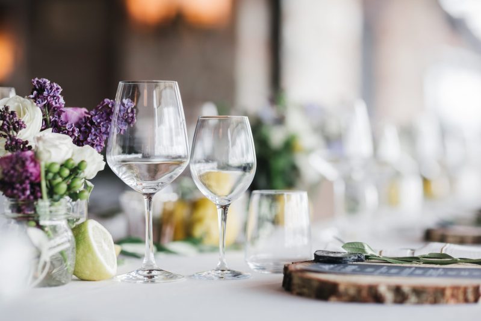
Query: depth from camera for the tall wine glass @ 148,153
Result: 43.0 inches
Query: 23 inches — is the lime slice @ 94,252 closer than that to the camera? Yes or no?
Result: no
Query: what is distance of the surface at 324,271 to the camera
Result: 39.5 inches
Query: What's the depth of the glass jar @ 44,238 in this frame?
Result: 40.2 inches
